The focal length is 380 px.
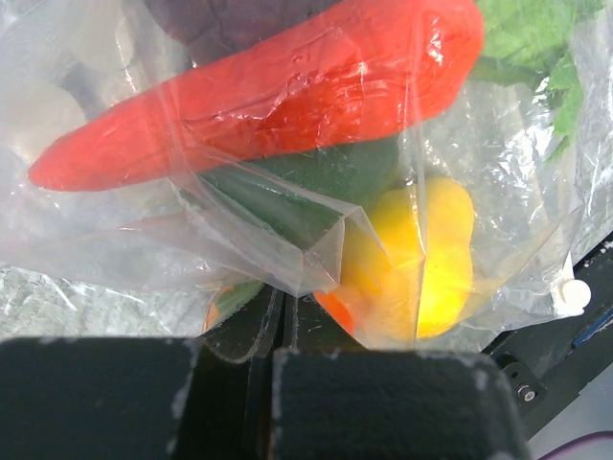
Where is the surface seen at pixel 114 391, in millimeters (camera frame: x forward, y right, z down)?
(31, -16, 13)

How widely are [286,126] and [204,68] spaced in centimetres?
3.8

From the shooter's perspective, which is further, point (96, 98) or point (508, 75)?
point (508, 75)

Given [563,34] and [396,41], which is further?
[563,34]

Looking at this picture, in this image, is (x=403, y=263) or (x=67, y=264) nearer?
(x=403, y=263)

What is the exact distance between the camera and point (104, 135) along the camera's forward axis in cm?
14.4

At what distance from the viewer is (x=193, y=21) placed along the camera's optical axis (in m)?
0.155

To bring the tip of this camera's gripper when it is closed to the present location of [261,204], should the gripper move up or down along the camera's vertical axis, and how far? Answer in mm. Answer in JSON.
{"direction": "up", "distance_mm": 29}

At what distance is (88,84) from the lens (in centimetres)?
15.8

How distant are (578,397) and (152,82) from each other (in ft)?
1.388

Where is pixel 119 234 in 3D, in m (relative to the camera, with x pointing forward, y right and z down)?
(0.184, -0.092, 0.001)

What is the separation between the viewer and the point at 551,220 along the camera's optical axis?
0.762 ft

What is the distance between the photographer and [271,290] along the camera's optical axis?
115mm

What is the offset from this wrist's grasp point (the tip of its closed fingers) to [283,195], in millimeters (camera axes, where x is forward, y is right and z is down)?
(9, -3, -33)

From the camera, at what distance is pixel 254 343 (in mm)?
76

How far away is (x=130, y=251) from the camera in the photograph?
189 millimetres

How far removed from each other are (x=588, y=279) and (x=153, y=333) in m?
0.314

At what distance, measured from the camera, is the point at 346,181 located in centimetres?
16.4

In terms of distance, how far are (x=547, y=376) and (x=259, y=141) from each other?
32.6cm

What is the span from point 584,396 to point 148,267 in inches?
15.49

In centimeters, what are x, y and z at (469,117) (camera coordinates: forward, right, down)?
(19.9, 8.8, -6.1)

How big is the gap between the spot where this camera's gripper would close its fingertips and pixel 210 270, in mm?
58

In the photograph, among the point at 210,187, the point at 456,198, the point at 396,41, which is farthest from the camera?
the point at 456,198

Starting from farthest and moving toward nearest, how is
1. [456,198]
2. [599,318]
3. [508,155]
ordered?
[599,318] > [508,155] > [456,198]

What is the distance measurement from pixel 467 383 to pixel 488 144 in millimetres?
205

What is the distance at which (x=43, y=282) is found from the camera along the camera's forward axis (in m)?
0.187

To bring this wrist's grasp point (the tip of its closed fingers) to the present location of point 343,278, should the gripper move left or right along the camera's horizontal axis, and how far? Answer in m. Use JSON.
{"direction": "right", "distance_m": 0.023}
